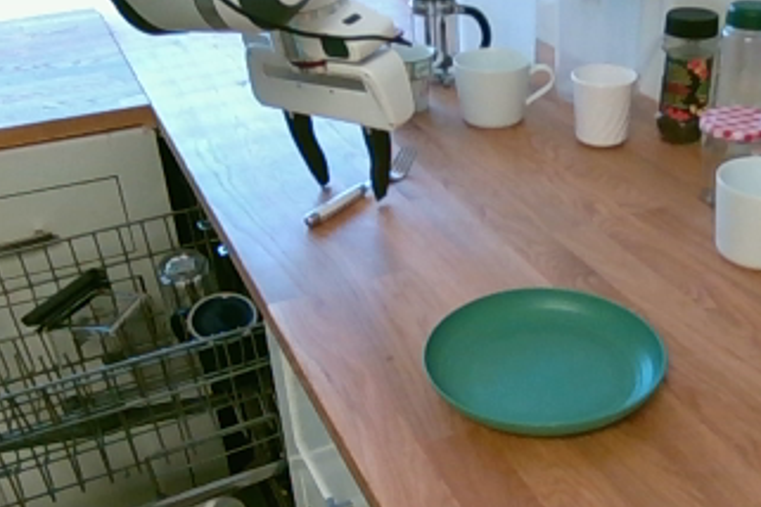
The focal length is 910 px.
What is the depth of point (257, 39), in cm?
97.7
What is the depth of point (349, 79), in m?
0.921
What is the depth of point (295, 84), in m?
0.968
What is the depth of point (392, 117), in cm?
91.7
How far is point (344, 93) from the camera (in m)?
0.934
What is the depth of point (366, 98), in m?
0.920
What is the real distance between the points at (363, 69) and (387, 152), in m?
0.120
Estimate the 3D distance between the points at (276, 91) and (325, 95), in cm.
7.6
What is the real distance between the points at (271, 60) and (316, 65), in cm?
7.5
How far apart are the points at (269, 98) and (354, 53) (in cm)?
17.8
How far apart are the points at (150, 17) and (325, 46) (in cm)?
15.8
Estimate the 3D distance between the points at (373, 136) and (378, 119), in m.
0.034
